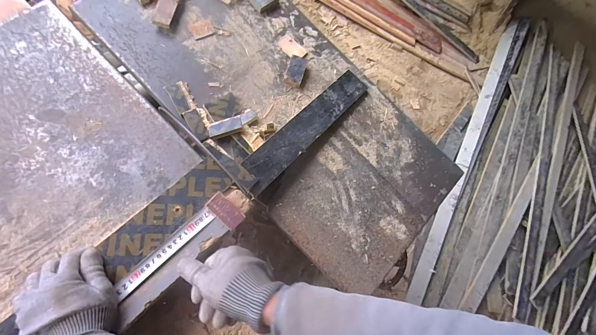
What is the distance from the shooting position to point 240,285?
34.0 cm

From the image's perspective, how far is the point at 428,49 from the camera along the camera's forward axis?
1664 mm

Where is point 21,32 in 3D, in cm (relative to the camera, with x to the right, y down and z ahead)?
(-50.6, -24.7, 51.5)

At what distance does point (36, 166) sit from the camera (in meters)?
0.479

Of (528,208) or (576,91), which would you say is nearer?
(528,208)

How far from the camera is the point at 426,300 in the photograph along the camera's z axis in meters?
1.224

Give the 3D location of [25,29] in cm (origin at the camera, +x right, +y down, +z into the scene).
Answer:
(-50.0, -25.3, 51.8)

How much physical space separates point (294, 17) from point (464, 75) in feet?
4.807

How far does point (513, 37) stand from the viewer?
167.8 cm

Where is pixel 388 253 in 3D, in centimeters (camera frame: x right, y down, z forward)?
(18.3, 17.3, 56.7)

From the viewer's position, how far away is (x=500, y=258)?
1346mm

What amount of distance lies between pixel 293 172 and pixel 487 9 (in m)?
1.854

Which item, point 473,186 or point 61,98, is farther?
point 473,186

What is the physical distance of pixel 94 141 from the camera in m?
0.506

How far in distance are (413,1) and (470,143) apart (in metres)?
0.865

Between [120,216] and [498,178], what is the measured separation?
1686mm

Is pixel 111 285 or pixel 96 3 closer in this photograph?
pixel 111 285

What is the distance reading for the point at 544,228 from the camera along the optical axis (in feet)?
4.803

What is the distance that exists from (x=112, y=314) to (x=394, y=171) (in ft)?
1.815

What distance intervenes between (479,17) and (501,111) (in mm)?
585

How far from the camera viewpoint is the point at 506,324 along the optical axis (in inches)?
10.43

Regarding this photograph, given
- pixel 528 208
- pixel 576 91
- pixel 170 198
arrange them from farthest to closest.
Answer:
1. pixel 576 91
2. pixel 528 208
3. pixel 170 198

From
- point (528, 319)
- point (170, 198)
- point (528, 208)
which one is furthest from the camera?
point (528, 208)
